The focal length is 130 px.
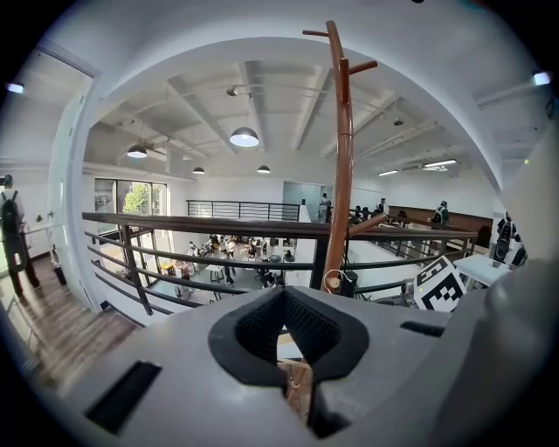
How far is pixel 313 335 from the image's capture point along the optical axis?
0.07 m

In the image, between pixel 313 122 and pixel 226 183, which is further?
pixel 226 183

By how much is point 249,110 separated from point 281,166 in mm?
2898

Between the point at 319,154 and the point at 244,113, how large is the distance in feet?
12.48

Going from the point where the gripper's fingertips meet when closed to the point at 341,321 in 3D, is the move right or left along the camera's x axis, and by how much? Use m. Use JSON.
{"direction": "right", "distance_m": 0.023}

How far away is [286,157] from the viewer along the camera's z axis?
556.0 cm

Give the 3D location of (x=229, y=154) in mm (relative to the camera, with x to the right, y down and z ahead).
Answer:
(-2260, -3011, 5332)

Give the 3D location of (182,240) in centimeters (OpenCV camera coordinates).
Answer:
(-446.9, 85.5, 528.0)

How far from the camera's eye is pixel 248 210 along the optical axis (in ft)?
19.47

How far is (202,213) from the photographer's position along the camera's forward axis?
5954 millimetres

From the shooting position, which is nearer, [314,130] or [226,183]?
[314,130]

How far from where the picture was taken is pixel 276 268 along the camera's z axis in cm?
69.5

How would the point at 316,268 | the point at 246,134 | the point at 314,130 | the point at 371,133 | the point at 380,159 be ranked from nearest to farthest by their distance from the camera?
the point at 316,268, the point at 246,134, the point at 371,133, the point at 314,130, the point at 380,159

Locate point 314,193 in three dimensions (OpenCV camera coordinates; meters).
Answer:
(1.637, -1.379, 6.139)

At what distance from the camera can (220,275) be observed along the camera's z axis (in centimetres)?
508.4

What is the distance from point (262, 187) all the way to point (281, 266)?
5482 mm

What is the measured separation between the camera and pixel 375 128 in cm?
306.7

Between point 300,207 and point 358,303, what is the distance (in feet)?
20.19

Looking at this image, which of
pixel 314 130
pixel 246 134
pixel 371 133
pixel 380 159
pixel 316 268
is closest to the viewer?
pixel 316 268

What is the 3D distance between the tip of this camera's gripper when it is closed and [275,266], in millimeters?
613

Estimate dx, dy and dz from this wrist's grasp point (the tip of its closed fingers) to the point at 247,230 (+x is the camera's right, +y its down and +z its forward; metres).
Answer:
(-0.160, -0.016, 0.502)

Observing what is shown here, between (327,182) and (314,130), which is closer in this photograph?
(314,130)

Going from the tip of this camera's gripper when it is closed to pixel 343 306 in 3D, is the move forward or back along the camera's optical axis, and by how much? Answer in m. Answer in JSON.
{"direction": "back", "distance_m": 0.046}

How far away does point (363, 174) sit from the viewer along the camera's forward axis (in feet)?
17.82

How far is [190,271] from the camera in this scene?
15.664ft

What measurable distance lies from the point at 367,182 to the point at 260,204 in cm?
519.6

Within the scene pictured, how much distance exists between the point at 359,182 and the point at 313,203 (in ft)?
8.01
